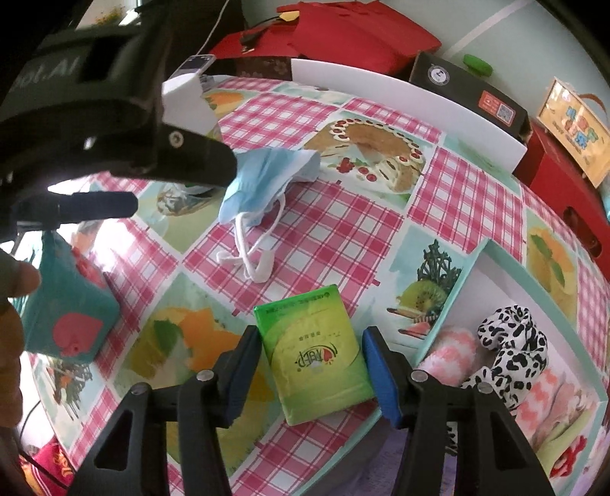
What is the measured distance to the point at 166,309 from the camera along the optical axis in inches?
5.56

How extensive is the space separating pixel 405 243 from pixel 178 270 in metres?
0.17

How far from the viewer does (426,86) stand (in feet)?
0.72

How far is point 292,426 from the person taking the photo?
0.11 meters

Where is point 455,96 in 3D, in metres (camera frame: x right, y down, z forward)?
(0.200, -0.236, 0.207)

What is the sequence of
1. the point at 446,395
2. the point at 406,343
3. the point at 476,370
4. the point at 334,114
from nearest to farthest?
the point at 446,395 → the point at 476,370 → the point at 406,343 → the point at 334,114

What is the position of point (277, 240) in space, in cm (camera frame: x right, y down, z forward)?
(-2.2, -2.0, 16.2)

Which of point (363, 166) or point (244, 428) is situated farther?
point (363, 166)

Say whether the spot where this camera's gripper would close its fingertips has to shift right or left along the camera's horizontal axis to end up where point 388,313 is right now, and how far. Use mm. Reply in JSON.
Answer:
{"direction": "right", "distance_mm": 48}

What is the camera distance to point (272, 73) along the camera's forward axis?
43.8 centimetres

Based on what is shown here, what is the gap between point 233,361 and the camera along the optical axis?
3.39 inches

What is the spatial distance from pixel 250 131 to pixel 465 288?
25.7cm

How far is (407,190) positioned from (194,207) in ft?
0.60

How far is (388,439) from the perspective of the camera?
85 millimetres

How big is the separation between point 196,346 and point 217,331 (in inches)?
0.68

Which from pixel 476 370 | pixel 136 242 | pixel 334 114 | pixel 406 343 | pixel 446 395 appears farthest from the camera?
pixel 334 114

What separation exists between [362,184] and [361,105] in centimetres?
14.8

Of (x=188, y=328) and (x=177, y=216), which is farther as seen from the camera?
(x=177, y=216)

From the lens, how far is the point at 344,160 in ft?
0.64

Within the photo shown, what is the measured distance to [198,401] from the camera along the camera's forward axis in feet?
0.20

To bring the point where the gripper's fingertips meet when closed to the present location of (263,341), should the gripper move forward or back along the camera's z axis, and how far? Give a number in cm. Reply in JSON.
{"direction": "back", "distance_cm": 2.0}

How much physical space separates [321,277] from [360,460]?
0.380 feet

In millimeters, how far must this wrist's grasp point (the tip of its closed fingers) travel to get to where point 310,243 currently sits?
62

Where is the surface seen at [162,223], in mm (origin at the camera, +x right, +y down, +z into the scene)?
(-129, -40, 175)

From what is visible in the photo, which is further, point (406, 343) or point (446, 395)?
point (406, 343)

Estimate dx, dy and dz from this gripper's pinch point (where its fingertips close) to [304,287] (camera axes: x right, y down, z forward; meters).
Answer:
(-0.004, -0.025, 0.017)

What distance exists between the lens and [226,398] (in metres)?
0.07
